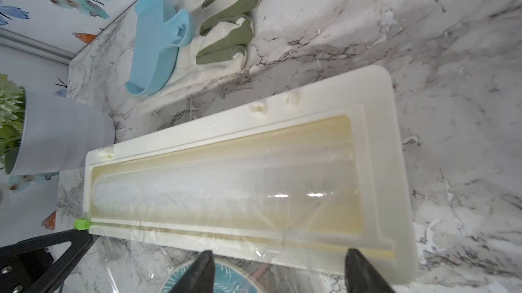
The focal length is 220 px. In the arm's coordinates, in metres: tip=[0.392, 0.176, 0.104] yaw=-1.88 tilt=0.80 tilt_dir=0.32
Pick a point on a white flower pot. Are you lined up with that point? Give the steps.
White flower pot: pixel (66, 128)
Where the gripper would land if lowered vertically: (335, 224)
Offset right in the picture: about -0.392 m
Offset up in the picture: about 0.101 m
Picture right, in the arm's axes = (cos(yaw), sin(yaw)) = (cos(-1.88), sin(-1.88)) = (-0.304, -0.953)
Picture up, in the arm's axes = (-sin(yaw), cos(yaw)) = (0.953, -0.304)
Move = offset right * picture right + offset up * picture up = -0.392 * (-0.304, -0.953) + 0.101 * (0.953, -0.304) = (0.215, 0.343) m
Target = tip + move = (0.392, 0.176) + (0.215, 0.343) = (0.607, 0.519) m
Length of the move = sqrt(0.215^2 + 0.343^2) = 0.405 m
Lined up (within 0.02 m)? 0.405 >= 0.02, so no
